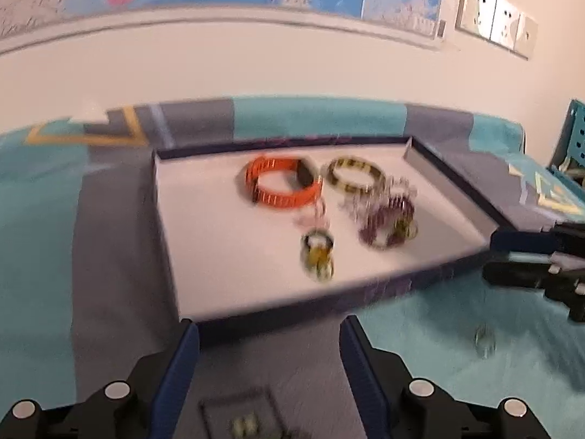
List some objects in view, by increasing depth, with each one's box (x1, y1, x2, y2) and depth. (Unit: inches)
white shallow box: [155, 141, 497, 331], 9.1 in
purple beaded bracelet: [359, 194, 415, 249], 10.7 in
orange watch: [245, 156, 323, 209], 11.1 in
yellow black bracelet: [325, 157, 385, 196], 13.1 in

